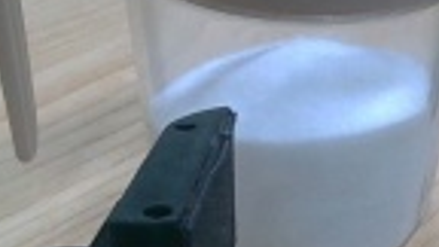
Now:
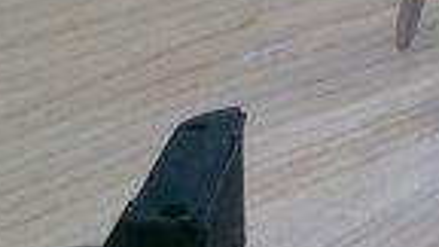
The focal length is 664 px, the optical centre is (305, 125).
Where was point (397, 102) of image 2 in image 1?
[51, 214]
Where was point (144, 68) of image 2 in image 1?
out of view
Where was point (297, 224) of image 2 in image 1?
out of view
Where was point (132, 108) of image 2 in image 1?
out of view
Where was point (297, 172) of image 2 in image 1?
out of view
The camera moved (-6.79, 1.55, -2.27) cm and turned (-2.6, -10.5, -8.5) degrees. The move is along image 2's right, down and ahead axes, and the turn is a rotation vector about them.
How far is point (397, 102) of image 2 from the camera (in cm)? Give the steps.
Same point in image 1: (51, 214)
Lens distortion: small
Without the rotation = (51, 214) rotated by (2.6, 10.5, 8.5) degrees = (176, 152)
Disparity in x = 176 − 397 = -221 px
Pixels from centre = 176 − 305 = -129 px
Depth = (focal length × move right − pixels from centre × move ahead) ÷ disparity = (664 × (-6.79) − (-129) × (-2.27)) ÷ (-221) = (-4508.56 − 292.83) ÷ (-221) = -4801.39 ÷ (-221) = 21.7 cm
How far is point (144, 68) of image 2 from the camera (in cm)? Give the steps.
Same point in image 1: out of view, so can't triangulate
Estimated depth ≈ 22.4 cm
